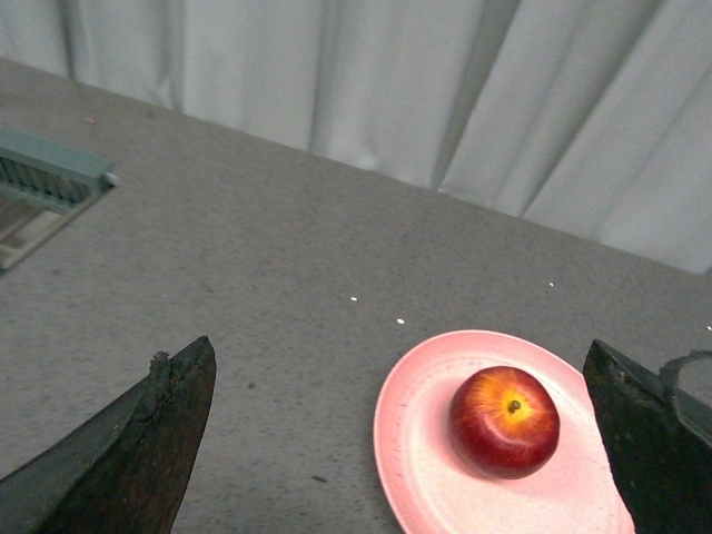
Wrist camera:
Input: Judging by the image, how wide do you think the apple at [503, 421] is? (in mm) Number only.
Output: 75
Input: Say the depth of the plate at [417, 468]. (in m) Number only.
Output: 0.344
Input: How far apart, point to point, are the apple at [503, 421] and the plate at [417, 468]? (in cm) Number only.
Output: 8.0
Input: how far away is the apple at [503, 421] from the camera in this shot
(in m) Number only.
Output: 0.311
